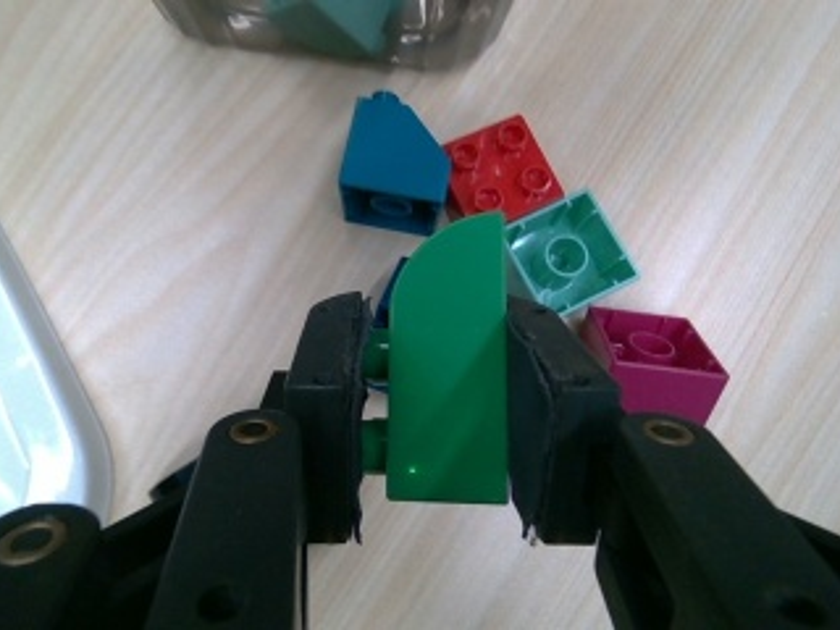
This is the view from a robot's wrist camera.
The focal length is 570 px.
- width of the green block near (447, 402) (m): 0.019
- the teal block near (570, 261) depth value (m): 0.176
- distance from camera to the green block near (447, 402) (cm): 9.3
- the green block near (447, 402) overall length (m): 0.045
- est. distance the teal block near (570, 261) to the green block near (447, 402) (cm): 10.1
